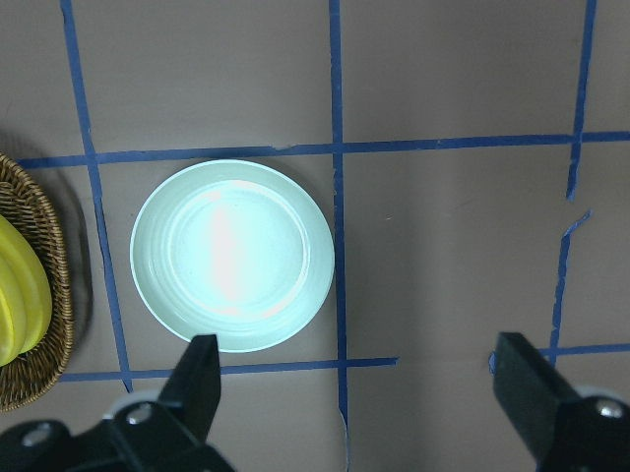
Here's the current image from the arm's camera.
Input: Find the distance between pixel <199, 91> and the camera.
A. 201.4 centimetres
B. 43.2 centimetres
C. 93.3 centimetres
Output: B
Input: How far into the scene is pixel <577, 87>, counting from the camera?
A. 24.0 centimetres
B. 44.6 centimetres
Output: B
Input: Report the depth value at pixel <186, 332>.
A. 21.8 centimetres
B. 47.1 centimetres
Output: B
Input: Camera distance of pixel <560, 287>?
A. 12.3 centimetres
B. 31.3 centimetres
C. 19.6 centimetres
D. 50.0 centimetres
Output: D
Input: How far from the camera would you say pixel <494, 309> is?
A. 12.3 centimetres
B. 6.1 centimetres
C. 50.3 centimetres
D. 24.9 centimetres
Output: C
Input: From where this photo was taken, how far away is pixel <202, 201>?
A. 45.1 centimetres
B. 70.5 centimetres
Output: A
